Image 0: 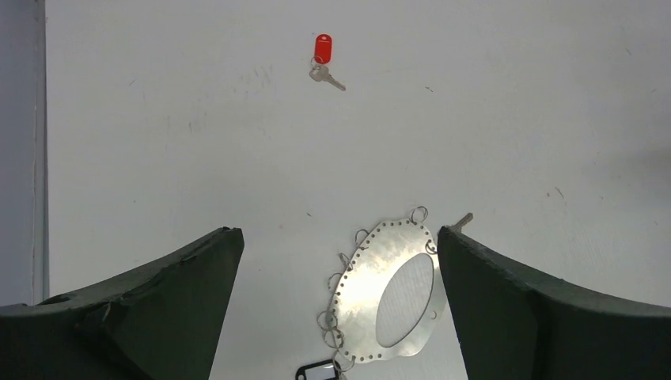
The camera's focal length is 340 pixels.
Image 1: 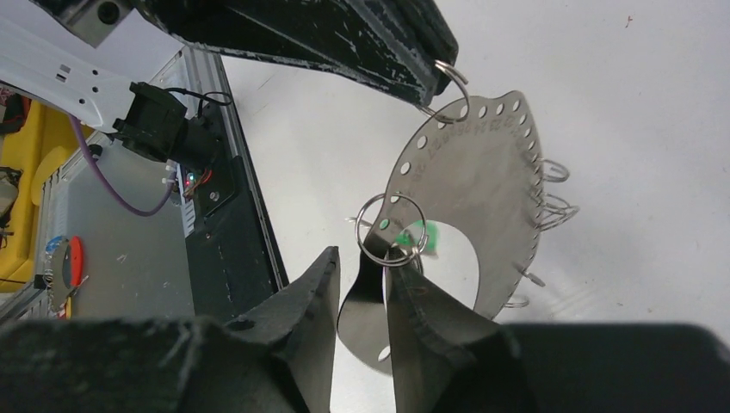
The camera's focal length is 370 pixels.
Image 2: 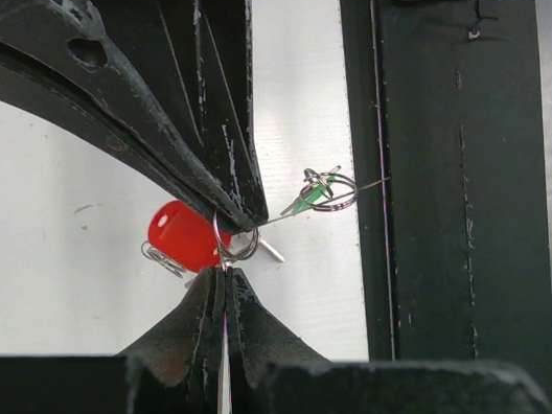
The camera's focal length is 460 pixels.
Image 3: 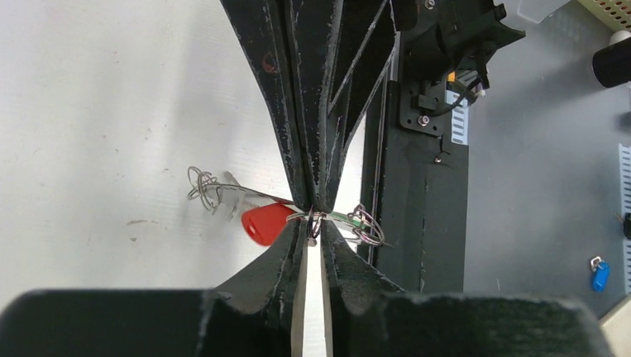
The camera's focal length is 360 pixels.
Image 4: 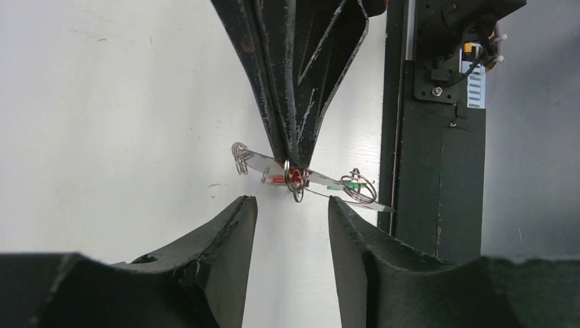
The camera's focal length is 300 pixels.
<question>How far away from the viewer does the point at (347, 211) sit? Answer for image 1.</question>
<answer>40.8 cm</answer>
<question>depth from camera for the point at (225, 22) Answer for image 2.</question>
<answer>14.6 cm</answer>
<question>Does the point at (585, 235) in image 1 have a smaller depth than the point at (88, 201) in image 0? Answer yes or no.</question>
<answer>Yes</answer>
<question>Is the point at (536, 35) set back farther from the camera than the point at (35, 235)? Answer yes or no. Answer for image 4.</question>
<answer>Yes</answer>
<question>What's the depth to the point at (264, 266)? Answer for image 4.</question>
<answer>40.8 cm</answer>
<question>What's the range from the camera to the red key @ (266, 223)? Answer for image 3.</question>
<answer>37.7 cm</answer>
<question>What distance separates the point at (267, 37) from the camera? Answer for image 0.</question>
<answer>47.7 cm</answer>
